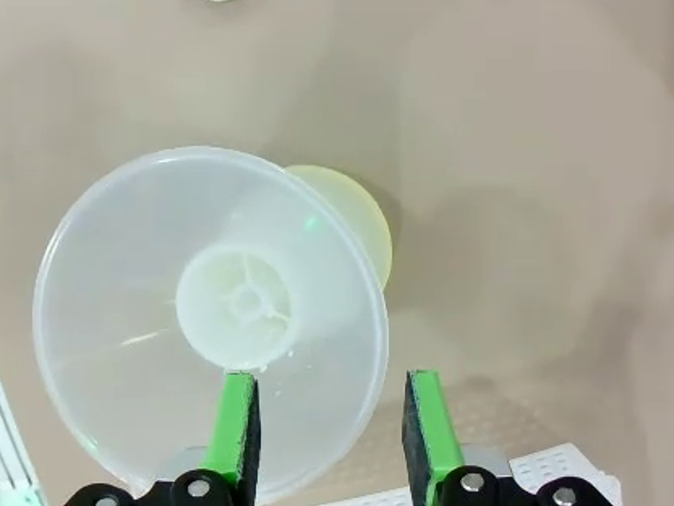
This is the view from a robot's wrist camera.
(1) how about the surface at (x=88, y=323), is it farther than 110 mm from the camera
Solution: Yes
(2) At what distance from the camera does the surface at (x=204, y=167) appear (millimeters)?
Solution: 155 mm
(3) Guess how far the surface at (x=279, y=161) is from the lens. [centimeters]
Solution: 36.2 cm
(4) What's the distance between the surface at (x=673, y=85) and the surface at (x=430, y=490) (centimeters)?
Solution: 33.7 cm
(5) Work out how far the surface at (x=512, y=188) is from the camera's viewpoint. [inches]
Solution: 13.8 in
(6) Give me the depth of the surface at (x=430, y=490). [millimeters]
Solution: 109 mm
